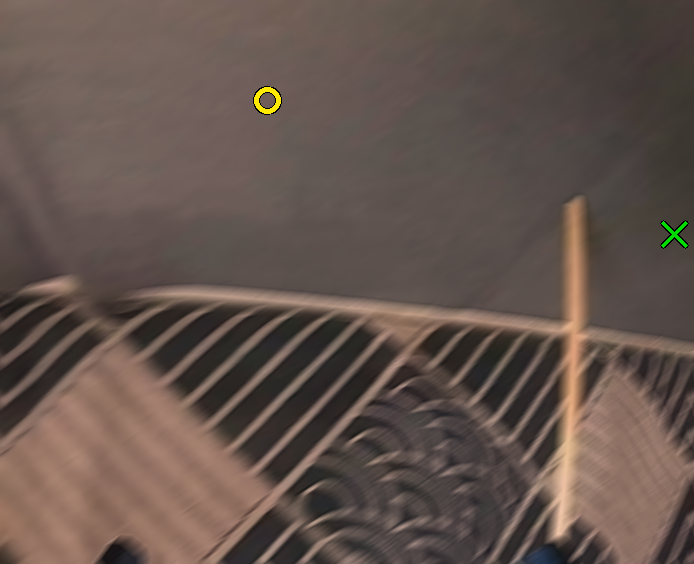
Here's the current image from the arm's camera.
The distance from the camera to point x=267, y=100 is 11.6cm.
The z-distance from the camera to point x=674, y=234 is 16.1cm.
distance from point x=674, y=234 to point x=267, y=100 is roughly 13.5cm
